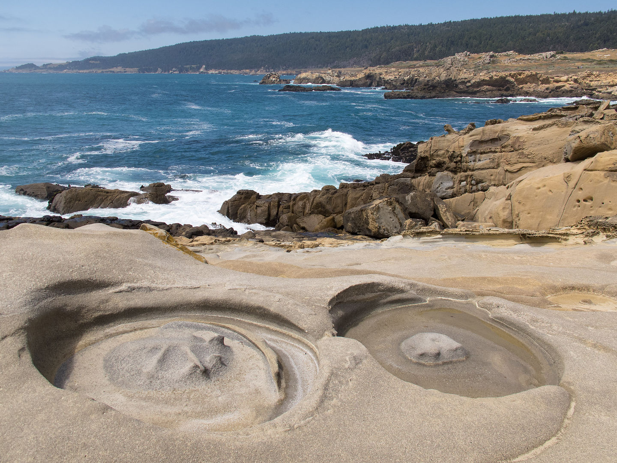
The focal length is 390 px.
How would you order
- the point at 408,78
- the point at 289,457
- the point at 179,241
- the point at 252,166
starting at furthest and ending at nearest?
the point at 408,78 → the point at 252,166 → the point at 179,241 → the point at 289,457

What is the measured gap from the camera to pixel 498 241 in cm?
696

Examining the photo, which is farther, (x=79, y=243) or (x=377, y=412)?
(x=79, y=243)

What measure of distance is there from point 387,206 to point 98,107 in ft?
149

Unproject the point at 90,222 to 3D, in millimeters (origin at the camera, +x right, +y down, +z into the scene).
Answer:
(-6897, -291, 12367)

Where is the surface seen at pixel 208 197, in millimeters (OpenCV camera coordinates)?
(-4015, -1344, 15641)

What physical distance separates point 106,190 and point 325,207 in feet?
28.6

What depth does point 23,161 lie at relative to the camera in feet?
68.2

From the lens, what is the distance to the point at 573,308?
4.24 m

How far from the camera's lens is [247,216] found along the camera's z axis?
13.7 m

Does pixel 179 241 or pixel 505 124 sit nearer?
pixel 179 241

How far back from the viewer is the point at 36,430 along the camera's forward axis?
2199mm

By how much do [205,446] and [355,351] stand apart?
4.61 ft

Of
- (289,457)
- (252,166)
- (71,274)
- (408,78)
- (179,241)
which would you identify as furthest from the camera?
(408,78)

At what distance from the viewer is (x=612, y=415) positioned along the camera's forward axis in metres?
2.61

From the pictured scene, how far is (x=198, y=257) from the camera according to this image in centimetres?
599

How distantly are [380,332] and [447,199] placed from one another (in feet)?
29.5

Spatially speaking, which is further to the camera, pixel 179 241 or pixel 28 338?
pixel 179 241

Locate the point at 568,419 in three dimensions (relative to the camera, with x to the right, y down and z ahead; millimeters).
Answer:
(1729, 1248, 2600)

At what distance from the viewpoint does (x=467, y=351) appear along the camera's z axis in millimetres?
3582

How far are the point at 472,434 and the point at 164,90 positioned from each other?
8112 cm

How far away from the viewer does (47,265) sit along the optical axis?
369 centimetres

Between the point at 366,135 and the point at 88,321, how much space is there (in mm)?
27005
